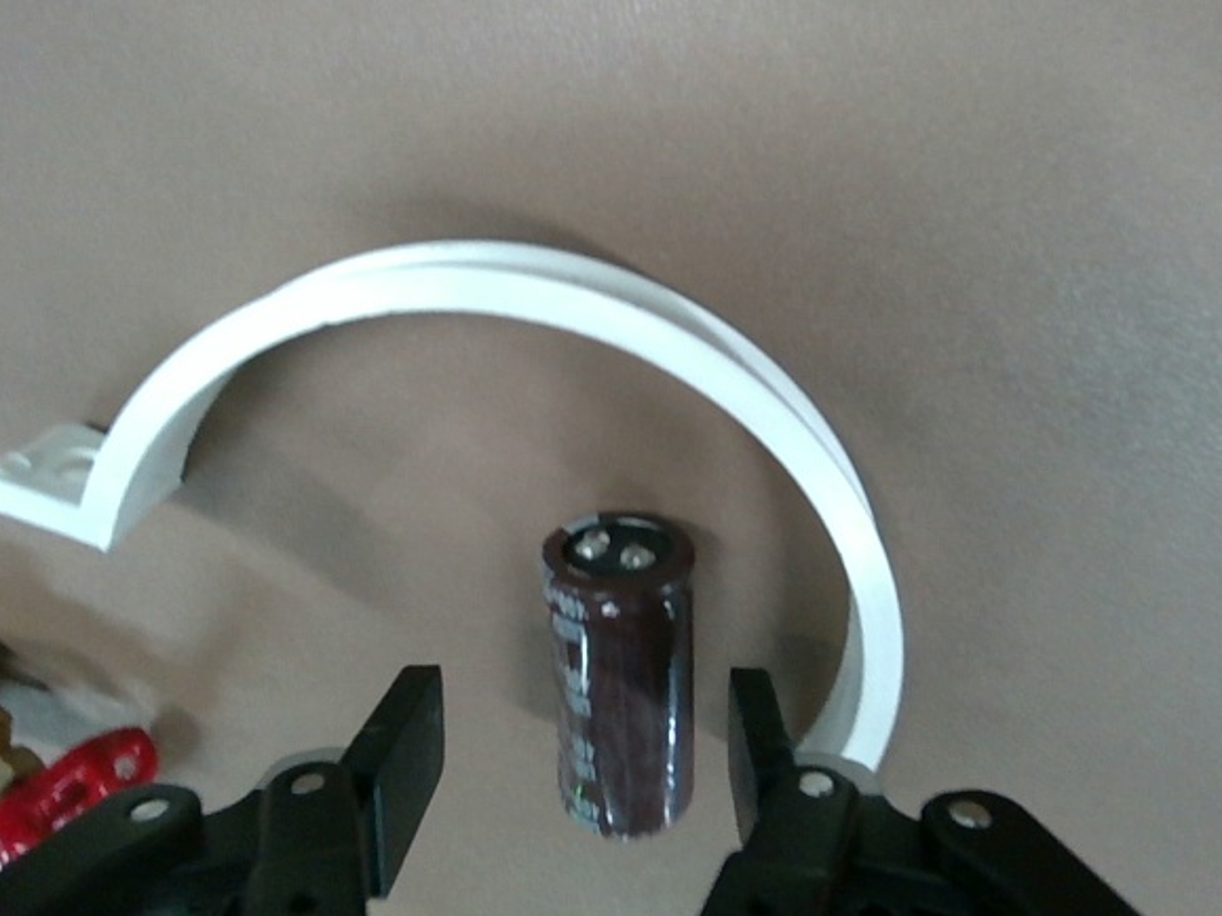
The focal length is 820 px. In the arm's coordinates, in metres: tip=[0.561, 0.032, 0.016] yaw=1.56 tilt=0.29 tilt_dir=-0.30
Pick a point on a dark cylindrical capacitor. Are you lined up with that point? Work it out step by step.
Dark cylindrical capacitor: at (621, 672)
Where the gripper would land: (582, 736)
Error right in the image: about 0.009 m
Error up in the image: about 0.021 m
Image right, in the arm's axes = (cos(yaw), sin(yaw)) = (cos(1.56), sin(1.56)) = (0.011, 1.000)
Image up, in the arm's axes = (-sin(yaw), cos(yaw)) = (-1.000, 0.011)
Move = error right * image right + error up * image up = 0.009 * (0.011, 1.000) + 0.021 * (-1.000, 0.011) = (-0.021, 0.009) m
Goal = tip + move = (0.561, 0.032) + (-0.021, 0.009) = (0.540, 0.041) m
Distance to move = sqrt((-0.021)^2 + 0.009^2) = 0.023 m
Lined up (within 0.02 m)? 0.023 >= 0.02, so no
